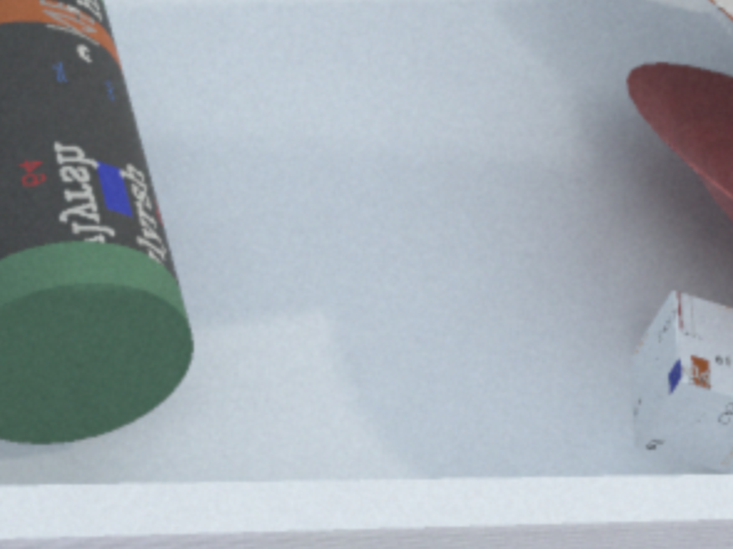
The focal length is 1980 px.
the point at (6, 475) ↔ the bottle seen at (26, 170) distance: 8.6 cm.
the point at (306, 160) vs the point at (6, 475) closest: The point at (6, 475).
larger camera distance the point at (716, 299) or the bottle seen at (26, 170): The point at (716, 299).
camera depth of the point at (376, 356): 64.0 cm.
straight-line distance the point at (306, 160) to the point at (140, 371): 16.0 cm.
